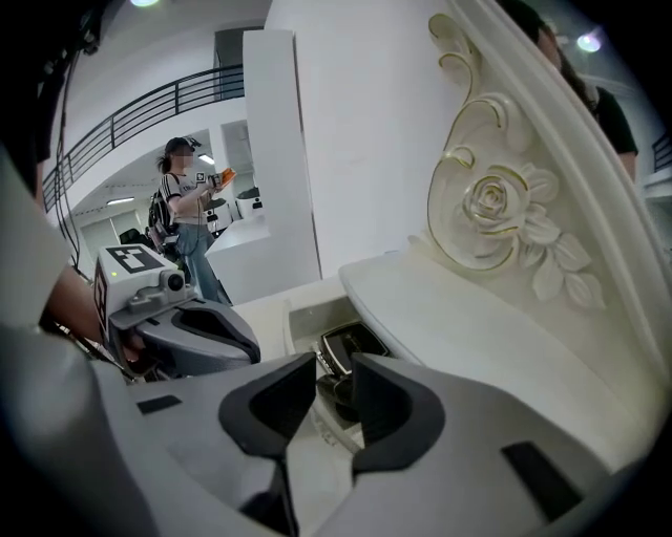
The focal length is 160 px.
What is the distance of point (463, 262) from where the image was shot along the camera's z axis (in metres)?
0.157

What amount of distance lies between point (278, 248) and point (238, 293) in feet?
1.209

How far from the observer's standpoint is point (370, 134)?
0.886 feet

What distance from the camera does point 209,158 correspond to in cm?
189.7

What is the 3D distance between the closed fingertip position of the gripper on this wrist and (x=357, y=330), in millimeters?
102

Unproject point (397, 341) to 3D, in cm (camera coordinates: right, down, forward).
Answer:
(4.6, 5.2, 11.2)

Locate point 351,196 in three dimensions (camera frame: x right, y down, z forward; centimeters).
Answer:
(3.9, -21.7, 42.2)

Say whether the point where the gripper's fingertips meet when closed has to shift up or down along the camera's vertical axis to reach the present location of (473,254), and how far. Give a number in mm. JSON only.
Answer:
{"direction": "up", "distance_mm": 74}

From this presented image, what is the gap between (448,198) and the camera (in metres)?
0.150

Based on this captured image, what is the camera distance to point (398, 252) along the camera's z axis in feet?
0.795

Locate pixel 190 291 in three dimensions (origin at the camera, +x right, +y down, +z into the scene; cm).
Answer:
(-16.5, 2.0, 14.1)

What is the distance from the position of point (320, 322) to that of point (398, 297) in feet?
0.352

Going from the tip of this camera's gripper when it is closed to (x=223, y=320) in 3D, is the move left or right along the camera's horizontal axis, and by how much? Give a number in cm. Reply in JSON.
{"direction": "left", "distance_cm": 9.9}

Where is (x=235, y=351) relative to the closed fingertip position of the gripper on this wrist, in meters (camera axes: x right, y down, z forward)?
(-0.066, 0.003, -0.010)

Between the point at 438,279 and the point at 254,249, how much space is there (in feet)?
2.750

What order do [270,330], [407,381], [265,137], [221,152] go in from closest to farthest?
[407,381] < [270,330] < [265,137] < [221,152]

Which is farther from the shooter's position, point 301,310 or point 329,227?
point 329,227

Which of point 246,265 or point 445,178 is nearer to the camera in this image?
point 445,178

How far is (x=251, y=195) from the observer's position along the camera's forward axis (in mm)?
1695

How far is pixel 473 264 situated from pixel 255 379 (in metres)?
0.217

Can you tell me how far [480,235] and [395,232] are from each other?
18.4cm

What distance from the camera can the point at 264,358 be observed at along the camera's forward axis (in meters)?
0.207

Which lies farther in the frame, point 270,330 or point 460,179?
point 270,330

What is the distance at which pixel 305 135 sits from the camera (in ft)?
1.963

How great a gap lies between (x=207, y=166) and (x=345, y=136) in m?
3.122

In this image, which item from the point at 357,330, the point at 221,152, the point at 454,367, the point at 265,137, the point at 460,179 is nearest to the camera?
the point at 454,367

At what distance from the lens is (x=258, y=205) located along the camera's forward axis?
5.780ft
